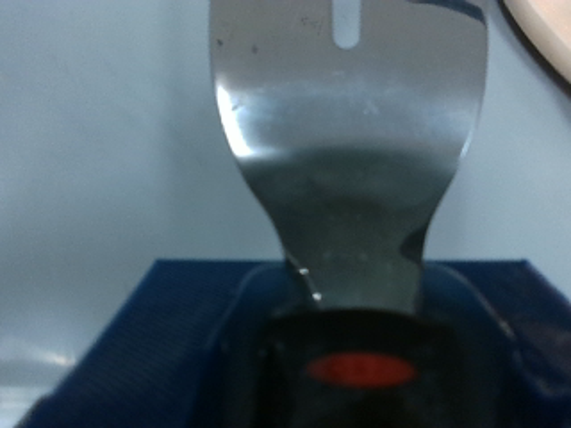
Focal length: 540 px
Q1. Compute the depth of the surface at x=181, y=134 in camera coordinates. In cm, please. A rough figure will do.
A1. 15 cm

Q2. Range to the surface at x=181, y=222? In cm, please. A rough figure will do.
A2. 14 cm

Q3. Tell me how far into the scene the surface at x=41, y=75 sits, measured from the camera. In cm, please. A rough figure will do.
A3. 15 cm

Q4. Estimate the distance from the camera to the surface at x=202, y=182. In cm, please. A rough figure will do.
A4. 15 cm

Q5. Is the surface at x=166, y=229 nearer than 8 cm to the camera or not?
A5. no

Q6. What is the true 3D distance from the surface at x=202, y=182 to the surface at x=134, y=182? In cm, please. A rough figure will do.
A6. 2 cm

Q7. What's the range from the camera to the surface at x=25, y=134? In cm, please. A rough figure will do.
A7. 15 cm

